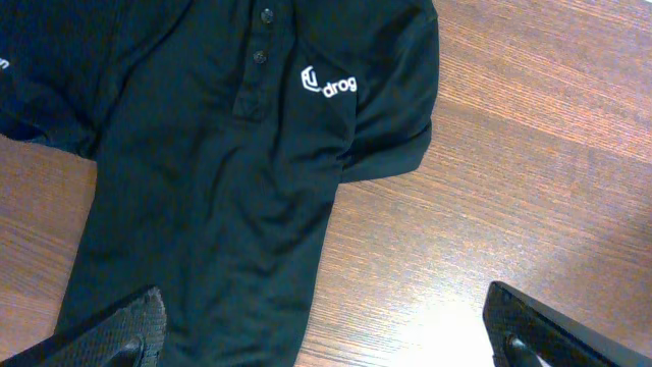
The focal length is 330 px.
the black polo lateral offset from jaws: left 0.075 m
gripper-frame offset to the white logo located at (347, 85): right 0.018 m; up 0.024 m; forward 0.219 m
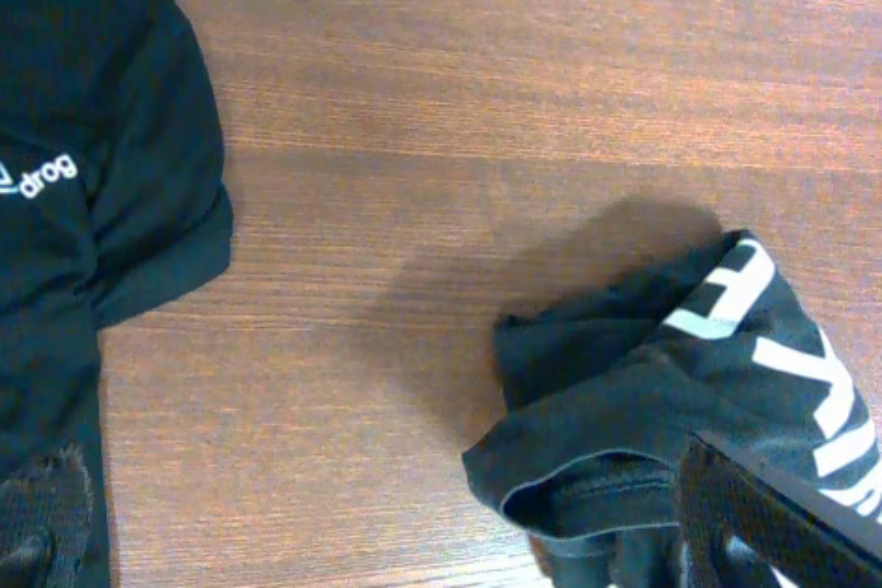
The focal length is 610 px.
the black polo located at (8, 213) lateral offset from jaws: left 0.190 m
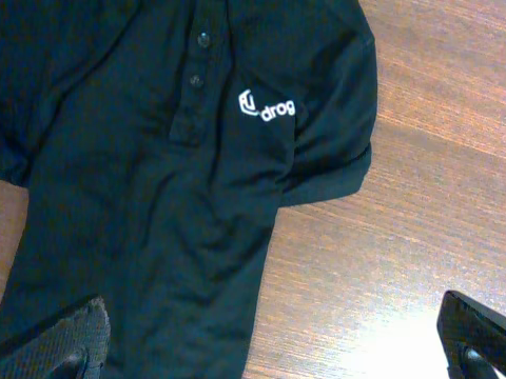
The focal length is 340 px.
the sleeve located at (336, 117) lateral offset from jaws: right 0.053 m
